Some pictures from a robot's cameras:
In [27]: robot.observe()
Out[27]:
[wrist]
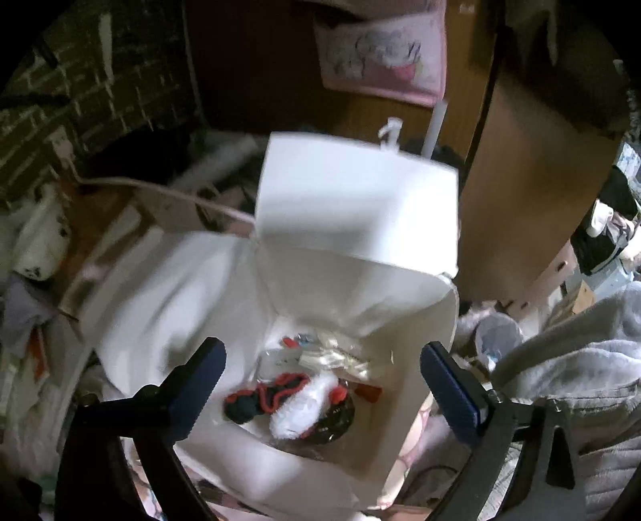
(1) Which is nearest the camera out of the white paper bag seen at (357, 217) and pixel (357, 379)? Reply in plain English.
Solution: The white paper bag seen at (357, 217) is nearer the lens.
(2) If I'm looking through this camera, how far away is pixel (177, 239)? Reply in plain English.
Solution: 198 millimetres.
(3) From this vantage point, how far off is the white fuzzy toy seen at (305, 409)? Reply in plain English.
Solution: Depth: 165 millimetres.
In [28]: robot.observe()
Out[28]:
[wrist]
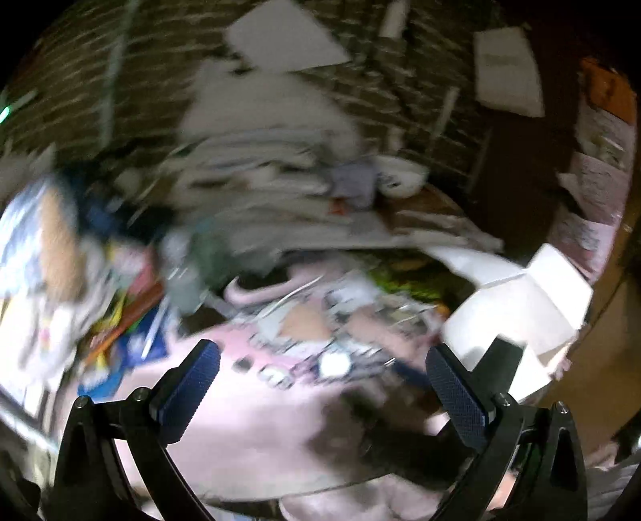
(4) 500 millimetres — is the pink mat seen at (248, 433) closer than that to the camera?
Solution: yep
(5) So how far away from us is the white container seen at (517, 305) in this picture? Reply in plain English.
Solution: Somewhere near 311 millimetres.
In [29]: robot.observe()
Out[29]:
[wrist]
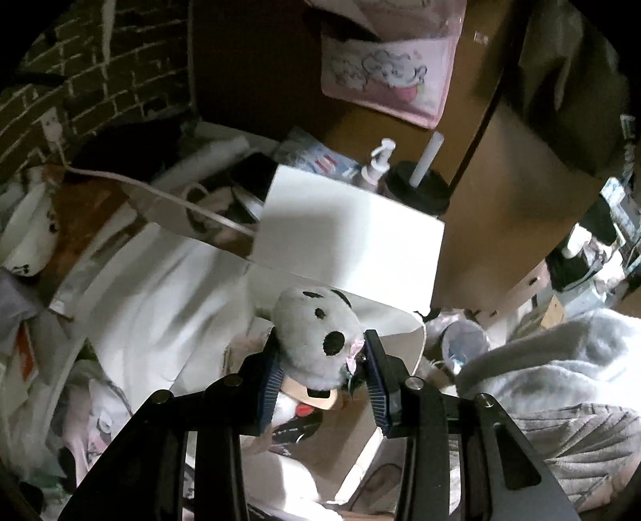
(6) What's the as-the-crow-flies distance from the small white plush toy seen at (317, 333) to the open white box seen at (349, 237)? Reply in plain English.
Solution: I'd say 76 millimetres.
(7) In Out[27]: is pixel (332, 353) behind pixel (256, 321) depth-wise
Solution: yep
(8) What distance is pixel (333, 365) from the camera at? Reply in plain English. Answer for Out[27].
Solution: Approximately 252 millimetres.
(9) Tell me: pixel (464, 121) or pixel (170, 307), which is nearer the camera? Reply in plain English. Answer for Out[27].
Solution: It looks like pixel (170, 307) is nearer.
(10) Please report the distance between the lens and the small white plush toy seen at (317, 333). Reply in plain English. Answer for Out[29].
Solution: About 114 millimetres.
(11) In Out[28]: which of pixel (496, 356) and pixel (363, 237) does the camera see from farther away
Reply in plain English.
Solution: It would be pixel (363, 237).
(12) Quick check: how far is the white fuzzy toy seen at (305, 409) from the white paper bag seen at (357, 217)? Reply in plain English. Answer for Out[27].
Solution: They're about 142 millimetres apart.
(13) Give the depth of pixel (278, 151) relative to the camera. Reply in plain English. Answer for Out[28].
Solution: I'd estimate 339 millimetres.
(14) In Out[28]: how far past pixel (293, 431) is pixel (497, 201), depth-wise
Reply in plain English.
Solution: Approximately 406 millimetres.
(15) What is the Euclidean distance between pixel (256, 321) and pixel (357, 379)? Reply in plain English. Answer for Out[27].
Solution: approx 122 millimetres
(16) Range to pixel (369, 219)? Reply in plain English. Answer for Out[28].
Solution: It's 434 millimetres away.
